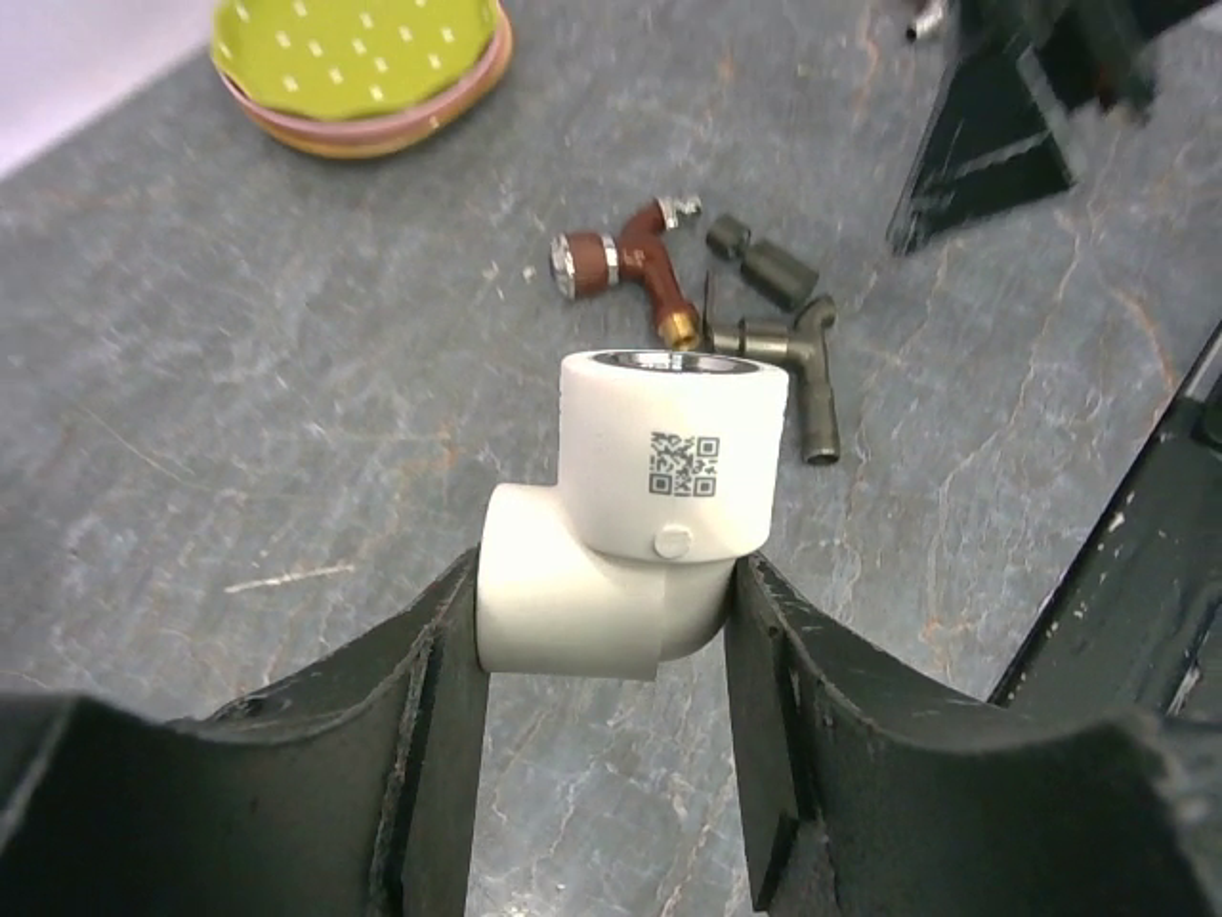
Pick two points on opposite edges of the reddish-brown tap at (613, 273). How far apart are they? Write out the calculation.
Physical size ≈ 7.2 cm
Opposite edges: (552, 273), (673, 273)
Size in the image = 673 - 552 = 121 px
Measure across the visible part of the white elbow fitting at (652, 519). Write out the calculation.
Physical size ≈ 4.7 cm
Opposite edges: (492, 498), (767, 535)
Size in the image = √((767 - 492)² + (535 - 498)²) = 277 px
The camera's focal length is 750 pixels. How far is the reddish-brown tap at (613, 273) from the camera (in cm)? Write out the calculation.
Distance = focal length × physical size / size in the image = 750 × 7.2 / 121 = 44.6 cm
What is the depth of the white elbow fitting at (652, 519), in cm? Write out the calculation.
Distance = focal length × physical size / size in the image = 750 × 4.7 / 277 = 12.7 cm
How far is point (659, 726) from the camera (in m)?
0.358
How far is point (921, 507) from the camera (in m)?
0.402
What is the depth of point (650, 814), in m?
0.342
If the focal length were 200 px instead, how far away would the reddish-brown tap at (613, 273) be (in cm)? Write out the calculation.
Distance = focal length × physical size / size in the image = 200 × 7.2 / 121 = 11.9 cm
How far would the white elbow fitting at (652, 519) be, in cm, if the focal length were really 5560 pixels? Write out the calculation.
Distance = focal length × physical size / size in the image = 5560 × 4.7 / 277 = 94.3 cm
